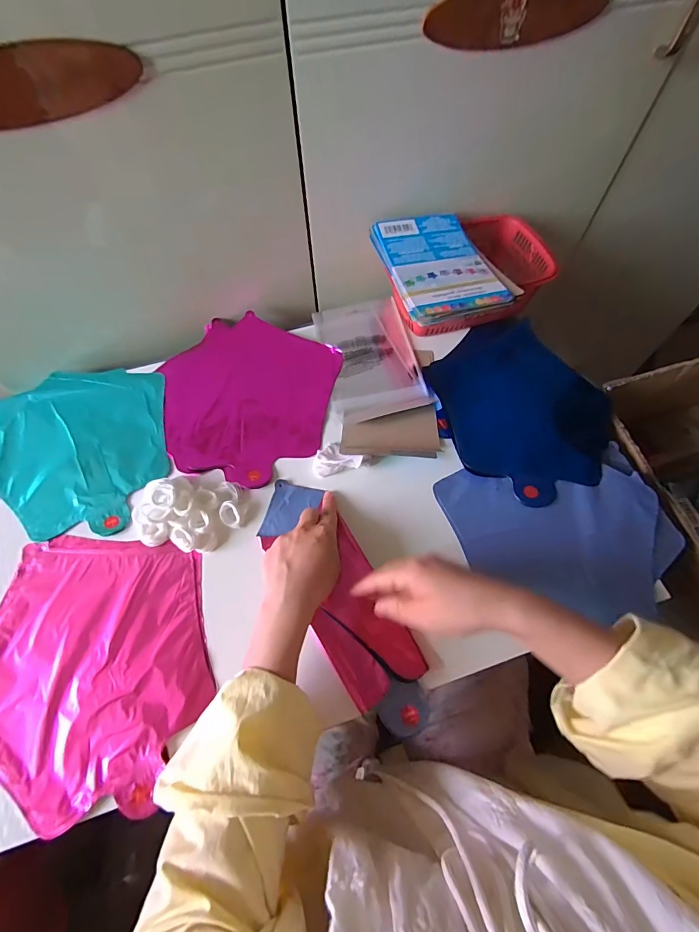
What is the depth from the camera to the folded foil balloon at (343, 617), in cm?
40.9
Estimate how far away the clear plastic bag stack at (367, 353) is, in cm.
55.2
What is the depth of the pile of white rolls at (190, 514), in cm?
43.0
